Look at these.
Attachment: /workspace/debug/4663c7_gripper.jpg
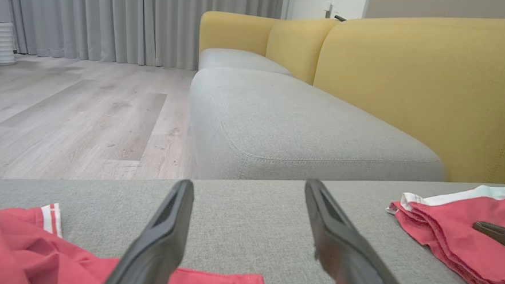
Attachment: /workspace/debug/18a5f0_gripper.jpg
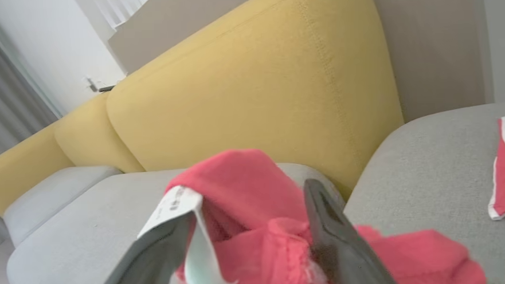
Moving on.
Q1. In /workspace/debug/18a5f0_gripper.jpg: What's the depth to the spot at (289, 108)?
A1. 24.2 inches.

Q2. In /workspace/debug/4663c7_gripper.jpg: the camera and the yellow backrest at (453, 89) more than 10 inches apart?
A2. Yes.

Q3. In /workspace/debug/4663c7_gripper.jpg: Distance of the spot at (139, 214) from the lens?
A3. 10.7 inches from the camera.

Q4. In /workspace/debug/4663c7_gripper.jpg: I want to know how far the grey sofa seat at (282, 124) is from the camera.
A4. I'd estimate 26.3 inches.

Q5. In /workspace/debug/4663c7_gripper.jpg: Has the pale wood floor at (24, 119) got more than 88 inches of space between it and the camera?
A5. No.

